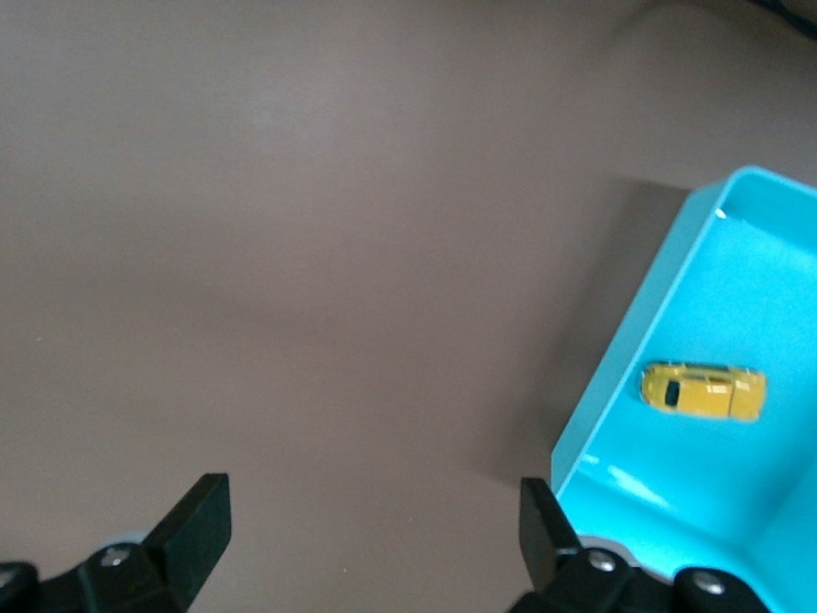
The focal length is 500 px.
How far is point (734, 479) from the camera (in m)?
0.49
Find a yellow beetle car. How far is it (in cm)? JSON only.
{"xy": [698, 390], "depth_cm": 44.9}
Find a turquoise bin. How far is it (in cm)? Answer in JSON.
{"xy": [687, 491], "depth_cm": 50.0}
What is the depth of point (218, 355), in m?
0.56
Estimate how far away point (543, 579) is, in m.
0.12
